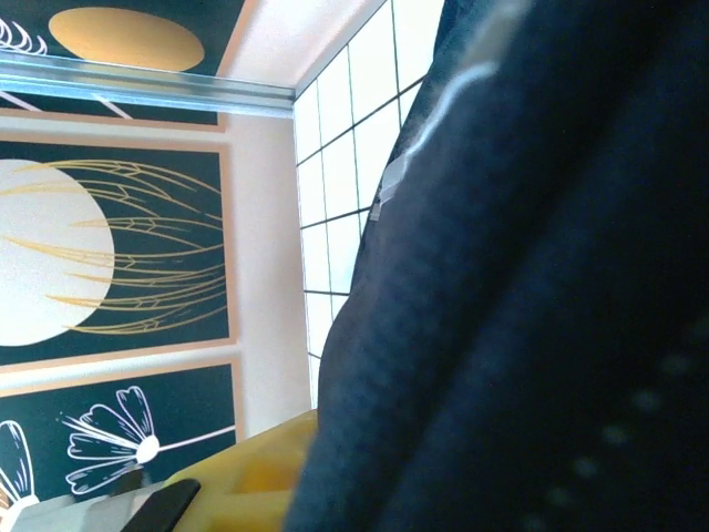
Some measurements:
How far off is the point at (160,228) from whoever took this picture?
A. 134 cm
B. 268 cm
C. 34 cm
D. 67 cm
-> D
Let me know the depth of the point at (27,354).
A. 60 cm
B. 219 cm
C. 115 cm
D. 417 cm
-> A
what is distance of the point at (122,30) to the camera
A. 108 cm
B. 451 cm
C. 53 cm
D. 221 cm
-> C
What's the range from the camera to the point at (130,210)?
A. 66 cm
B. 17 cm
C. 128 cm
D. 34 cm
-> A
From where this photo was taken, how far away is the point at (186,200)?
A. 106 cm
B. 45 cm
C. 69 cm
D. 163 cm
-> C
